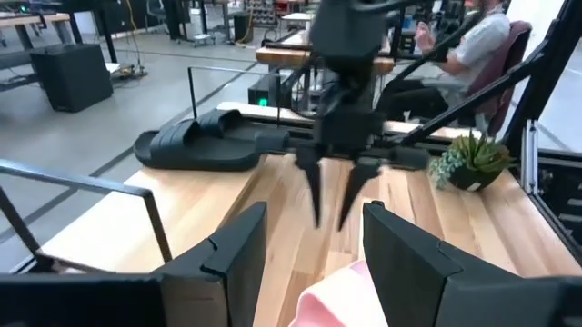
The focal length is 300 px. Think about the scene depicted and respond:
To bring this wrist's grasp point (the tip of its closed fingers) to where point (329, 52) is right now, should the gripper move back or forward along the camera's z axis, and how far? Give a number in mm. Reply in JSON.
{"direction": "forward", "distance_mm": 150}

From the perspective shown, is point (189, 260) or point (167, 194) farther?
point (167, 194)

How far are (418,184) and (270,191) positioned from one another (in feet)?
1.001

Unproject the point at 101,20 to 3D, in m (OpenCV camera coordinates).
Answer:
(-2.484, -1.890, 3.778)

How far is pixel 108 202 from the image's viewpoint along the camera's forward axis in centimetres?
48.3

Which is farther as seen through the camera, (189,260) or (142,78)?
(142,78)

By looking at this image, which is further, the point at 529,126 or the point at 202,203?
the point at 529,126

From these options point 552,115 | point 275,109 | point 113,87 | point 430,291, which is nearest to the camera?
point 430,291

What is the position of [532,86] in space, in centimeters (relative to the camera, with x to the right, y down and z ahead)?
(48.3, -16.0, 58.7)

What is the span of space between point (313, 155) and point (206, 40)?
6.181m

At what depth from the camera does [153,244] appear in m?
0.411

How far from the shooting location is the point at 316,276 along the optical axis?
40.8cm

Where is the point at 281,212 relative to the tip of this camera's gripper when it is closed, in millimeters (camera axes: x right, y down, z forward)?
(-30, 62, 411)

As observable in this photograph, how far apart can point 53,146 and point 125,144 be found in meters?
0.592

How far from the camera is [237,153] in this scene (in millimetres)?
539

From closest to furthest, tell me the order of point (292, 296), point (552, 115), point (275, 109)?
point (292, 296) < point (275, 109) < point (552, 115)

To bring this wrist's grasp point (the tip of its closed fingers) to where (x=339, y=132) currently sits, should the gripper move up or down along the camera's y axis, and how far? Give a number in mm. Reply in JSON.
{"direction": "up", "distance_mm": 54}

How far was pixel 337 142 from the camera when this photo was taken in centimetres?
30.7

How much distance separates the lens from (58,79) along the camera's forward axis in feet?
9.786

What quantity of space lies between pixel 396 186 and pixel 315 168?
0.332m

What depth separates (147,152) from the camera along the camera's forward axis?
0.555 m

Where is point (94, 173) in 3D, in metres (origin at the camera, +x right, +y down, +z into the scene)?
(-1.506, 0.054, 2.212)

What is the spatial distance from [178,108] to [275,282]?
3.301m

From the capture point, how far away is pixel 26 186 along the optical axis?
2049 millimetres

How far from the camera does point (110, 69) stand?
381.5 cm

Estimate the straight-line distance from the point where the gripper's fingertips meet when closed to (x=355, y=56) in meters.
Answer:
0.190

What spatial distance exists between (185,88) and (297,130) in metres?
3.589
